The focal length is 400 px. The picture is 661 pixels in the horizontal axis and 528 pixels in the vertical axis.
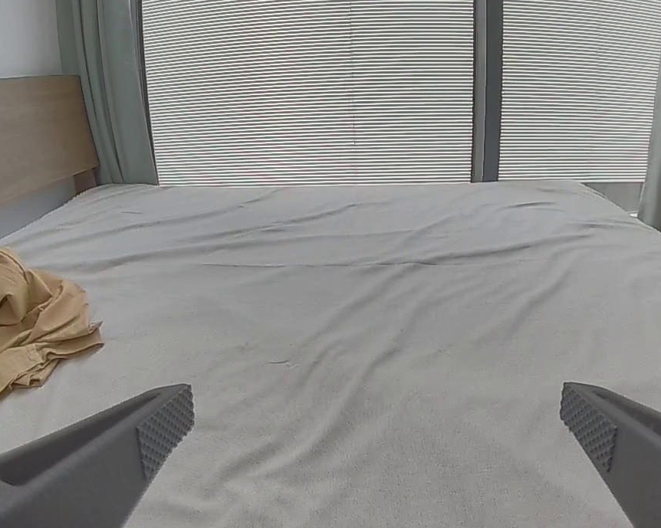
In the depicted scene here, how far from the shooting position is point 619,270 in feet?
2.33

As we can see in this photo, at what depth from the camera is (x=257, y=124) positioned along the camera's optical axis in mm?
1538

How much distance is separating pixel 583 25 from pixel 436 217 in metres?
0.99

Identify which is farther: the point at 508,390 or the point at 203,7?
the point at 203,7

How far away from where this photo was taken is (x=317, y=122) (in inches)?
59.66

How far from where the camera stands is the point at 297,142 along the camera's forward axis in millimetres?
1554

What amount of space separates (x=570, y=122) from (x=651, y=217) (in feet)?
1.70

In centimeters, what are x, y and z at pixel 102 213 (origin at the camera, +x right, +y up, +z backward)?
(-76.2, 14.4, -123.4)

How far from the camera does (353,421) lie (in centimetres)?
47.1

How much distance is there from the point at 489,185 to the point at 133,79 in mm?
1444

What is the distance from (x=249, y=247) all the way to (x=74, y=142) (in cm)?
104.4

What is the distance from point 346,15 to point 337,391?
1.37 m

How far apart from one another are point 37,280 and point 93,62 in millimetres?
1158

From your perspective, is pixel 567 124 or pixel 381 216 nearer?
pixel 381 216

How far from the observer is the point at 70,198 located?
1447 millimetres

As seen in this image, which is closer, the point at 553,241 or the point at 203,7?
the point at 553,241

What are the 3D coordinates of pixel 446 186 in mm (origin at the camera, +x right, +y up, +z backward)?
(420, 275, -1376)

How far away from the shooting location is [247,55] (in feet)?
4.67

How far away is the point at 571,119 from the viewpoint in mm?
1293

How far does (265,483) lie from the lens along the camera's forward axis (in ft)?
1.33

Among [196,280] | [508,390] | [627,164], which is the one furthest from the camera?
[627,164]

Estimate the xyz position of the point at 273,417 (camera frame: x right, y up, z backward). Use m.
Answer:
(-0.072, -0.190, -0.489)

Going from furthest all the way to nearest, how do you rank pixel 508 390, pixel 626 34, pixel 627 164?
pixel 627 164, pixel 626 34, pixel 508 390
